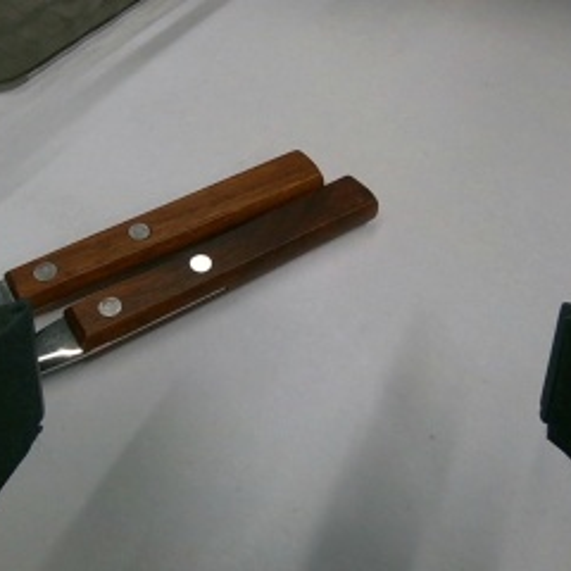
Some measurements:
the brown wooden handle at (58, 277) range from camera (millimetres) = 134
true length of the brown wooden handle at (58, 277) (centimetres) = 9.5
